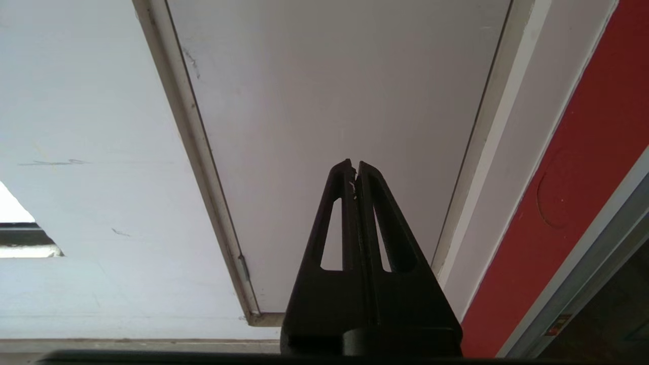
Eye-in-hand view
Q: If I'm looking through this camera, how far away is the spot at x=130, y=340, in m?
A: Approximately 1.145 metres
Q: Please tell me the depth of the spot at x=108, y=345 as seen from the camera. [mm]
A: Approximately 1143 millimetres
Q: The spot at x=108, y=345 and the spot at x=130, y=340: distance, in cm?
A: Approximately 7.9 centimetres
